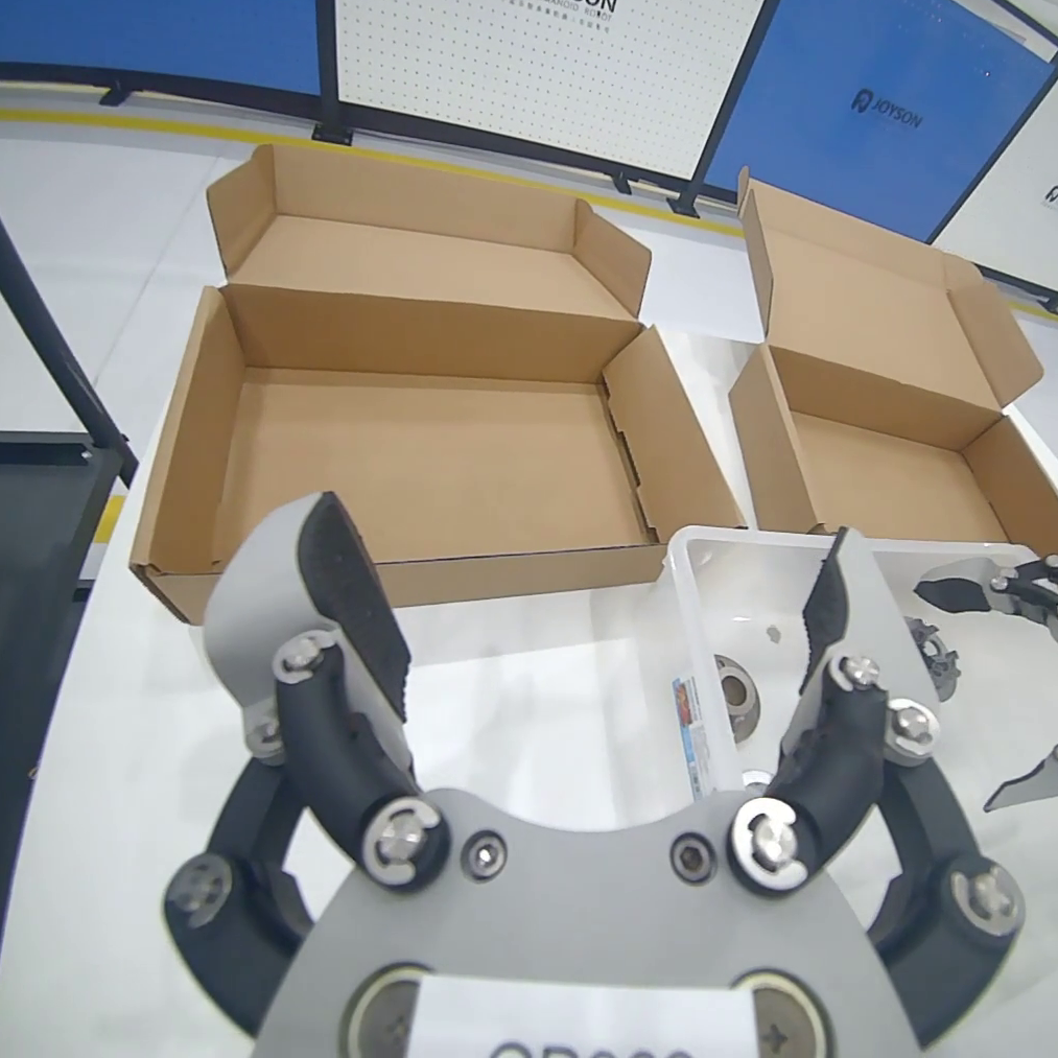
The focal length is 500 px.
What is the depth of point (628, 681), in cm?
31.7
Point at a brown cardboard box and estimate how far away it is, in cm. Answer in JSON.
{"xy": [432, 347], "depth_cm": 39.3}
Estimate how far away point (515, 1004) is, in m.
0.05
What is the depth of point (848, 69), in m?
1.66
